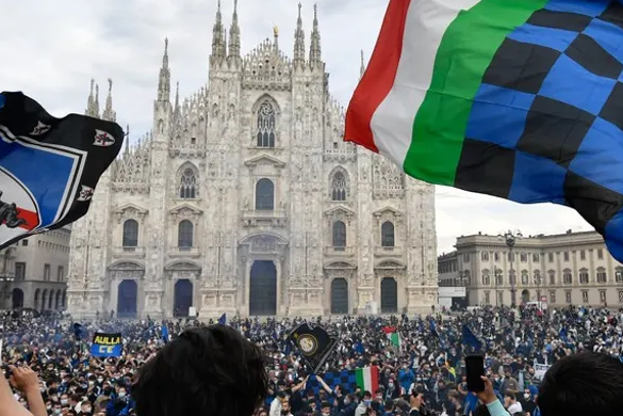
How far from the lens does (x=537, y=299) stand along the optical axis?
65660 mm

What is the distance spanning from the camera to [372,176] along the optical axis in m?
37.8

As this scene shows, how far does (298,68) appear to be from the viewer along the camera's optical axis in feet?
128

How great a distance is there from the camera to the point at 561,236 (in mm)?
66135

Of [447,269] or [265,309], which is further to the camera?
[447,269]

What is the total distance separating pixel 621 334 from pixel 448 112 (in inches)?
791

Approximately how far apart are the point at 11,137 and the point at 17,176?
0.22 m

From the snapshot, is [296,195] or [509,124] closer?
[509,124]

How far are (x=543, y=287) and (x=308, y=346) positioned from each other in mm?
60266

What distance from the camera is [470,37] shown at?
11.7 ft

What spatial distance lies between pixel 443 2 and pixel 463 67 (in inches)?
17.2

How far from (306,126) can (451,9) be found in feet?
113

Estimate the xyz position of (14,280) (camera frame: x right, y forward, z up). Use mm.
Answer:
(-19661, 46290, -4811)

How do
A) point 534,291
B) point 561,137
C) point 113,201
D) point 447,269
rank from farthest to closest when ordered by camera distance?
point 447,269, point 534,291, point 113,201, point 561,137

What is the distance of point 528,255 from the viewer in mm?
67599

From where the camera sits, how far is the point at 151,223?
36.8m

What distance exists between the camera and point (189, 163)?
3802 cm

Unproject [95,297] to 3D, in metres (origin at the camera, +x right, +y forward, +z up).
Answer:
(-11.11, 35.62, -4.63)

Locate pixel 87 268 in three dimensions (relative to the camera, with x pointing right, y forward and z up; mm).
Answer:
(-11546, 35829, -3147)

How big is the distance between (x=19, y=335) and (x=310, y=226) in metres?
15.6

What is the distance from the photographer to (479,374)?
2.98 metres

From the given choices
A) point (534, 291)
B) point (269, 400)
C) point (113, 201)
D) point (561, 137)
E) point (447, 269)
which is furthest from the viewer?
point (447, 269)

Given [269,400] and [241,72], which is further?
[241,72]
